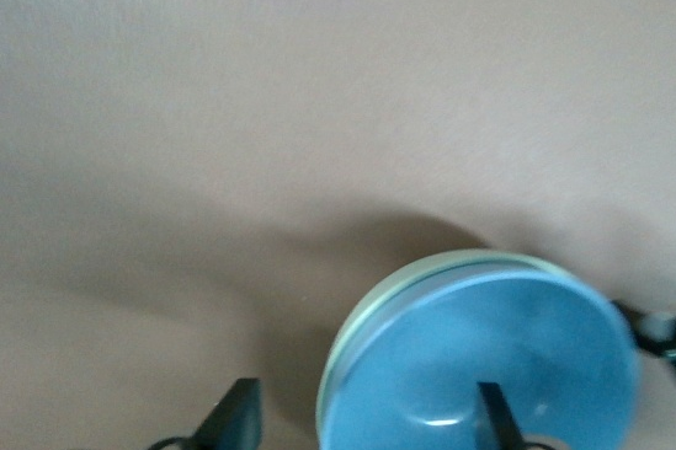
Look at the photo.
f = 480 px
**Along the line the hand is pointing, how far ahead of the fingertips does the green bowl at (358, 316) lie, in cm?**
Around 1.2 cm to go.

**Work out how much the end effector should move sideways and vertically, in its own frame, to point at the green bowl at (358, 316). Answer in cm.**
The gripper should go 0.4 cm to the left and 3.2 cm up.

